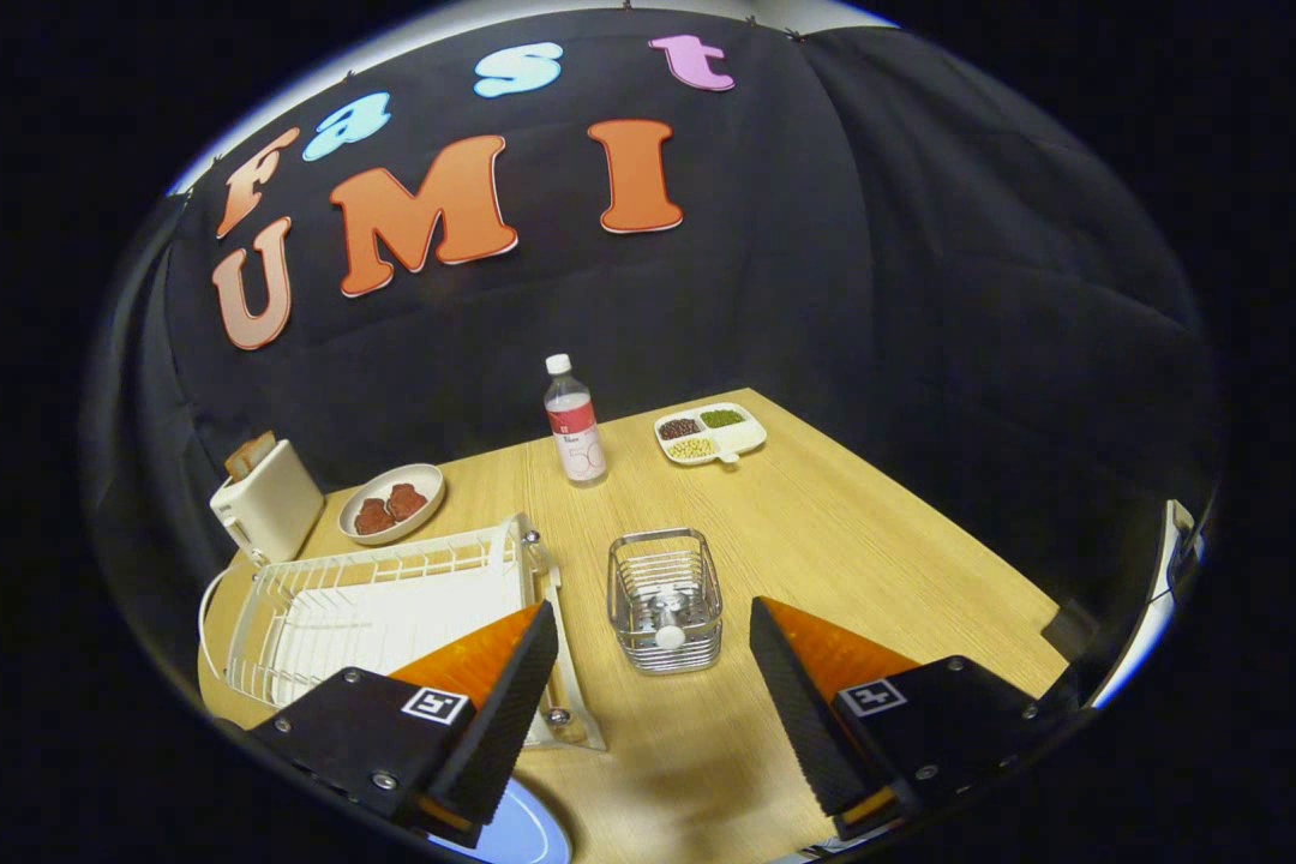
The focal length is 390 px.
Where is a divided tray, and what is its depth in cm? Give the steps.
Location: (712, 433)
Endpoints: (661, 445), (762, 425)
Size in pixels = √((762 − 661)² + (445 − 425)²) = 103 px
Actual size ≈ 14.6 cm
Distance from the camera = focal length × actual size / size in pixels = 390 × 14.6 / 103 = 55.3 cm
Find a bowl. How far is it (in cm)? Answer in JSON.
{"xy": [393, 504], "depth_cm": 48.5}
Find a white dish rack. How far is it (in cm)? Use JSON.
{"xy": [372, 607], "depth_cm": 32.0}
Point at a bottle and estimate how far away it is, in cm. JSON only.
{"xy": [574, 423], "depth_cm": 44.9}
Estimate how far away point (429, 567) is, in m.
0.367
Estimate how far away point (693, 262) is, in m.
0.652
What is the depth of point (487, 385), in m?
0.669
